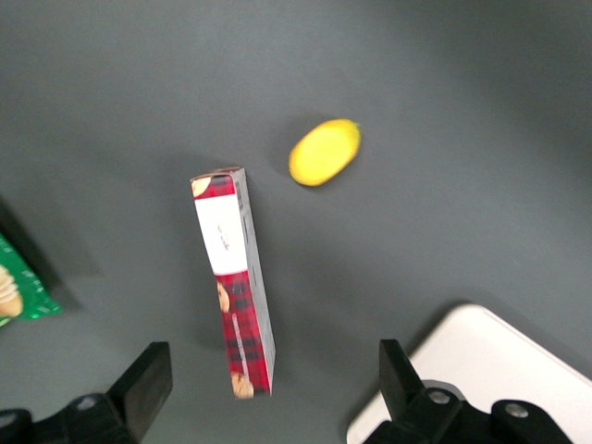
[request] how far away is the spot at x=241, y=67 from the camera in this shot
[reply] 39.1 centimetres
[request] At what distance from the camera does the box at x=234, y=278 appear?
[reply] 36.1 centimetres
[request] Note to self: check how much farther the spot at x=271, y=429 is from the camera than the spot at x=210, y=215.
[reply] 15.8 centimetres
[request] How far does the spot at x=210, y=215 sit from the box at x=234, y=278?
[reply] 6.8 centimetres
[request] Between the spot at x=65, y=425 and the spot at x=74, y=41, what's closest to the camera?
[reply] the spot at x=65, y=425
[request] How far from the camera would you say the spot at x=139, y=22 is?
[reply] 38.1 centimetres
